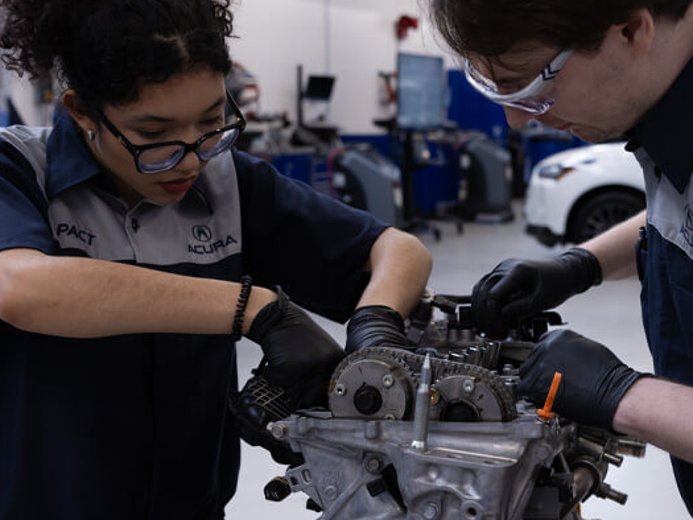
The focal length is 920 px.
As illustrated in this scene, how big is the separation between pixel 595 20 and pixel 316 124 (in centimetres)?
787

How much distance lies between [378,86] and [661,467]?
7739mm

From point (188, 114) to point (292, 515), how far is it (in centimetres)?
218

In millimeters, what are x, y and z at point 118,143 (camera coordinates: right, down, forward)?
(-320, -164, 1309)

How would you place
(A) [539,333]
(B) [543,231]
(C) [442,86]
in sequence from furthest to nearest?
(C) [442,86] → (B) [543,231] → (A) [539,333]

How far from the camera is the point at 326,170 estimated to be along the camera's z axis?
8.05 meters

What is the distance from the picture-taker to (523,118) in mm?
1214

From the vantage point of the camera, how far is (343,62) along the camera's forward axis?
393 inches

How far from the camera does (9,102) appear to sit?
16.2 ft

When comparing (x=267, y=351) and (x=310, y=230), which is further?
(x=310, y=230)

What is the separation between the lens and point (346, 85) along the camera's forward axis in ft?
32.9

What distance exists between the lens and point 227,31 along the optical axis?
1.38 m

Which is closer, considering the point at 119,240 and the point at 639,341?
the point at 119,240

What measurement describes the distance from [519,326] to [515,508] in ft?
1.71

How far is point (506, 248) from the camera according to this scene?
8.28m

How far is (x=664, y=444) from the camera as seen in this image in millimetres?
1010

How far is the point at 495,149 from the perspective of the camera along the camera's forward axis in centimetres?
1032

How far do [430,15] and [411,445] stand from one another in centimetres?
52

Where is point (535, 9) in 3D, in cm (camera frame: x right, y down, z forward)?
(20, -27, 98)

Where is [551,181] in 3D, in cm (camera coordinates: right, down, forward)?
(149, -57, 666)

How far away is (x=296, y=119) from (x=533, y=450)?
26.9 feet

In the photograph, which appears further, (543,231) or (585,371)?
(543,231)

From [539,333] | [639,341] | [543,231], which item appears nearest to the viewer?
[539,333]
